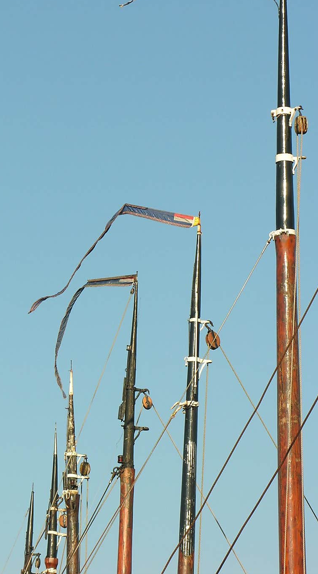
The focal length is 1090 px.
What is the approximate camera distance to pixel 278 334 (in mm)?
16740

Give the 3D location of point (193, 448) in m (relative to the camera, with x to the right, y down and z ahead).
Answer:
(0.77, 3.61, 24.43)

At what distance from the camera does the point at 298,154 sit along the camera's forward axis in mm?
17693

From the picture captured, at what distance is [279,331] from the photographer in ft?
54.9

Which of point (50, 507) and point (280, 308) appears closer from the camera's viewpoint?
point (280, 308)

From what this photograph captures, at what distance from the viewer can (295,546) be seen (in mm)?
15351

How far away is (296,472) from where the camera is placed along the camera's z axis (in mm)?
15835

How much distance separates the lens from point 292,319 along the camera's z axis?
16.7 m

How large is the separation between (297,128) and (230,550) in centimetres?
671

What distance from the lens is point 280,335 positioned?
54.7 feet

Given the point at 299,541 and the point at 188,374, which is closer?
the point at 299,541

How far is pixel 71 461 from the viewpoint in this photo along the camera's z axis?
3396 cm

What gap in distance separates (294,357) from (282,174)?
3128mm

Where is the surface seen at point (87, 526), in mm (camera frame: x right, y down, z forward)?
(-2035, 6810, 31064)

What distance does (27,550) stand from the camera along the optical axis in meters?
55.6

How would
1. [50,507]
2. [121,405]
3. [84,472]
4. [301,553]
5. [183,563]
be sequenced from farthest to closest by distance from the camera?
[50,507]
[84,472]
[121,405]
[183,563]
[301,553]

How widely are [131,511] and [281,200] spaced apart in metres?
11.6

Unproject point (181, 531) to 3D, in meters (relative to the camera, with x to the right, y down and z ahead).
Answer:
(0.49, 5.29, 23.69)

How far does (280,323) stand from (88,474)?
700 inches

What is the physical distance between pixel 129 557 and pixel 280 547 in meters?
11.1

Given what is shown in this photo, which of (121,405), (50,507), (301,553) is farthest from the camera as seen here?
(50,507)

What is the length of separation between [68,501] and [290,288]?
18.8m

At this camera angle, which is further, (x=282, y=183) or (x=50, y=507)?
(x=50, y=507)
